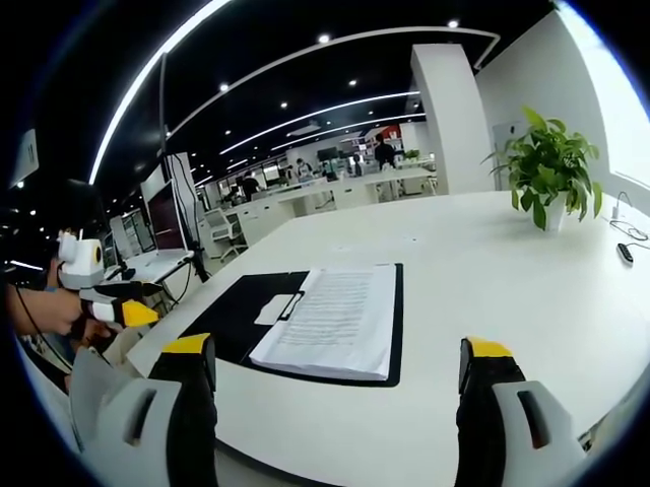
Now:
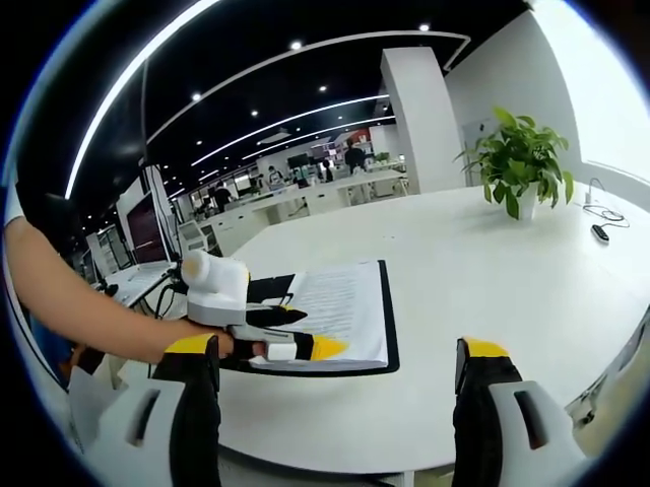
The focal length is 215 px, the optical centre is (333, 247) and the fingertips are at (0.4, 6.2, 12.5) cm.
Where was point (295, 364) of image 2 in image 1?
[296, 367]
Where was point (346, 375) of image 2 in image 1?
[345, 384]
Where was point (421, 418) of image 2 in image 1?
[421, 435]
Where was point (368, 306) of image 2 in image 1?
[377, 313]
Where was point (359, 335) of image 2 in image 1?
[363, 343]
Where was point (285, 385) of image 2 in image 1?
[286, 386]
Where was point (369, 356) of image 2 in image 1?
[370, 368]
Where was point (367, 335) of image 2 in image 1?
[371, 344]
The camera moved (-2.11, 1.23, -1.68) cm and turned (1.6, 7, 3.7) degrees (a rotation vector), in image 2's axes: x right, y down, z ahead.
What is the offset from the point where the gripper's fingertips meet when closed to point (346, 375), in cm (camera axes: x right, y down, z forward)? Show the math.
In image 1: (345, 384)
Lens distortion: noticeable, but triangulation still works here
With the camera's turn undone = (345, 384) rotated by (-1.6, -7, -3.7) degrees = (328, 392)
Disparity in x = 328 − 346 = -18 px
Pixels from centre = 328 − 333 = -5 px
Depth = (focal length × move right − pixels from centre × move ahead) ÷ disparity = (215 × (-2.11) − (-5) × (-1.68)) ÷ (-18) = (-453.65 − 8.4) ÷ (-18) = -462.05 ÷ (-18) = 25.7 cm
Right of the camera ≈ 1.8 cm
Down from the camera ≈ 17.6 cm
From the fingertips = (right, down, depth) − fingertips = (1.8, 17.6, 25.7) − (0.4, 6.2, 12.5) = (1.4, 11.4, 13.2) cm
Is that point where the fingertips would close? no
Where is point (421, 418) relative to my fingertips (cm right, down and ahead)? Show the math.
In image 1: (421, 435)
Lens distortion: too large to triangulate
Depth by eye ≈ 16.3 cm
Right of the camera ≈ 9.6 cm
Down from the camera ≈ 18.6 cm
From the fingertips = (right, down, depth) − fingertips = (9.6, 18.6, 16.3) − (0.4, 6.2, 12.5) = (9.2, 12.4, 3.8) cm
Is that point where the fingertips would close? no
